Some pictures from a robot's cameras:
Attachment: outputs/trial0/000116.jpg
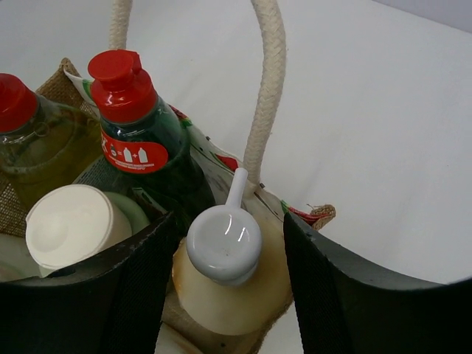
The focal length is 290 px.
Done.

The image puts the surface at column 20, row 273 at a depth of 7.5 inches.
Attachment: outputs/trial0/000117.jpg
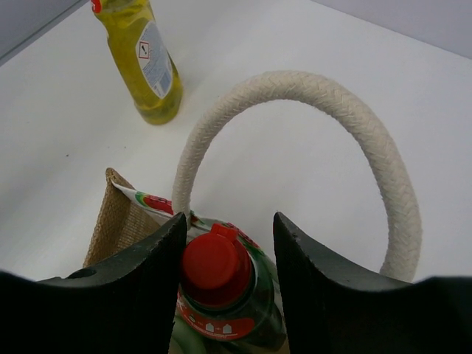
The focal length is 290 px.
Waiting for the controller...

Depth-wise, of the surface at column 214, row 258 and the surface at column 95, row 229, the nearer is the surface at column 214, row 258.
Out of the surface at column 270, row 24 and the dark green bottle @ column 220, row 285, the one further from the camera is the surface at column 270, row 24.
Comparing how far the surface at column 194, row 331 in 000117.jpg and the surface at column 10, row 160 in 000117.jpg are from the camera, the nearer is the surface at column 194, row 331 in 000117.jpg.
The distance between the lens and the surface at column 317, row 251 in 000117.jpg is 3.8 inches.
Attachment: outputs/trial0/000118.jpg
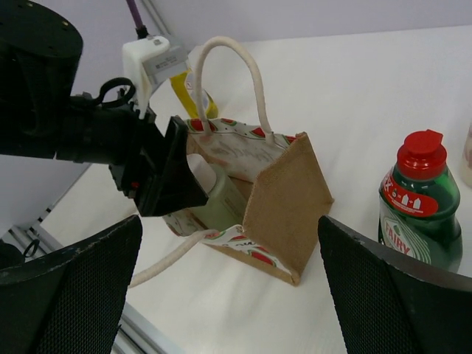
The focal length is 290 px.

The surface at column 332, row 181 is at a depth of 17.5 inches.
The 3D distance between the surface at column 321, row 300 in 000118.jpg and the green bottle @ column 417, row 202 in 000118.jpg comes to 7.6 inches.
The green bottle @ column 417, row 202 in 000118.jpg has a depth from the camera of 8.4 inches.
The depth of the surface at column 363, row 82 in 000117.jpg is 16.0 inches.
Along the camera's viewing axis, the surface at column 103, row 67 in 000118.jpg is 33.1 inches out.
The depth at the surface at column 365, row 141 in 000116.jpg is 13.8 inches.
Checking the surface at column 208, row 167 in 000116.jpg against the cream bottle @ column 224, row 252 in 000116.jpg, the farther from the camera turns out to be the surface at column 208, row 167 in 000116.jpg.
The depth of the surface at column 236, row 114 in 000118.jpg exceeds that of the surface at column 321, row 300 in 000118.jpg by 11.4 inches.
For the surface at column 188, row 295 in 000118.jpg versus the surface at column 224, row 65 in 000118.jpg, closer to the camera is the surface at column 188, row 295 in 000118.jpg.
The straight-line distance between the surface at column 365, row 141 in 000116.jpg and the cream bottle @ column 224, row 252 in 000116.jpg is 11.7 inches.
